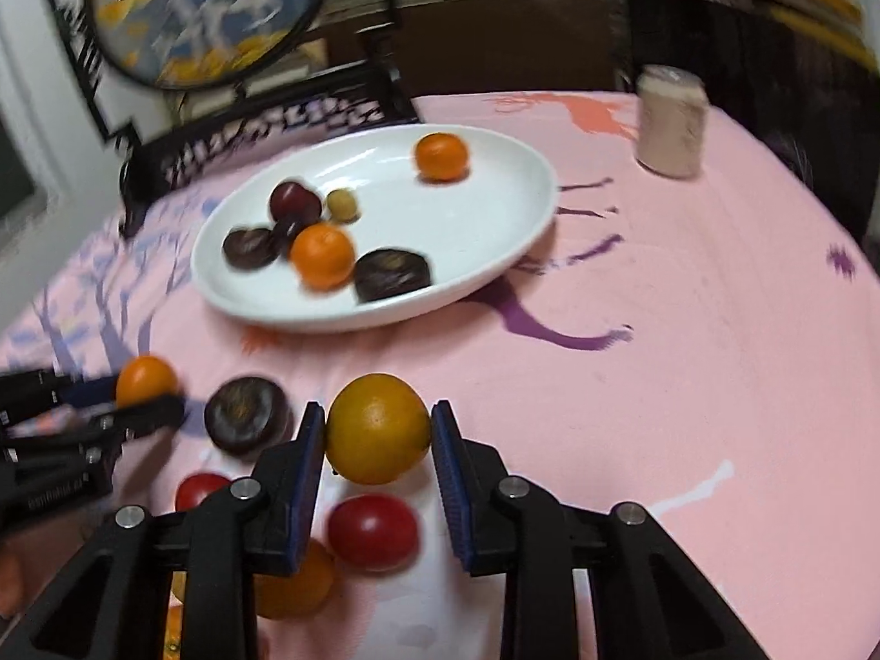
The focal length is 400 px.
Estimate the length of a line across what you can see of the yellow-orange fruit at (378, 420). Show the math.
Physical size ≈ 3.6 cm
Endpoints: (378, 373), (378, 484)
Apparent size = 484 - 373 = 111 px
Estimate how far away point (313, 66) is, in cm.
101.7
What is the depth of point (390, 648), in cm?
10.0
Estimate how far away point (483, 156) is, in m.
0.300
